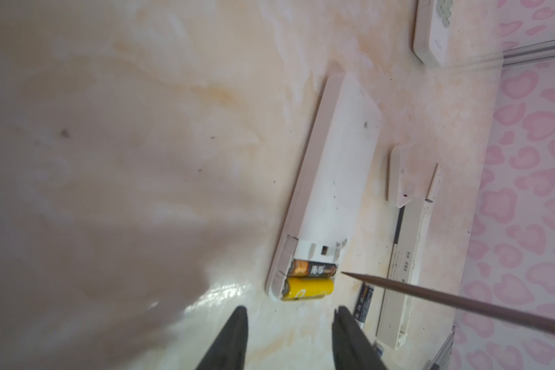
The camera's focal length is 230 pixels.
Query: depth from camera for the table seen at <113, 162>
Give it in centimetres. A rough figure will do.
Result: 7 centimetres
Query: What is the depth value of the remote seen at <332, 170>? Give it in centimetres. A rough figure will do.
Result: 13 centimetres
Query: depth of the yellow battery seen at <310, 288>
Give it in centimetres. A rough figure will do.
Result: 14 centimetres
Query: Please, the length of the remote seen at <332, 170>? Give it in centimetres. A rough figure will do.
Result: 12 centimetres
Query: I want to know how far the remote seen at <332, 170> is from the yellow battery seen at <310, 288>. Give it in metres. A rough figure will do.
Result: 0.07 metres
